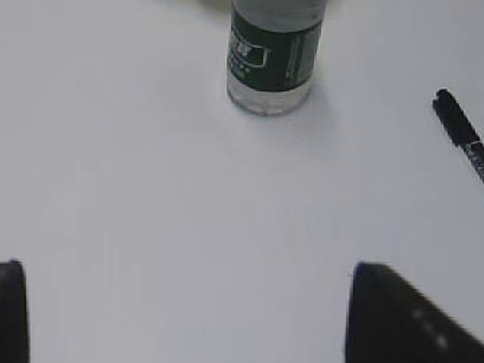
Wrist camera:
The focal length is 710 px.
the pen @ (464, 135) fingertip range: 39 cm.
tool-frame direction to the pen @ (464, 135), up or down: Down.
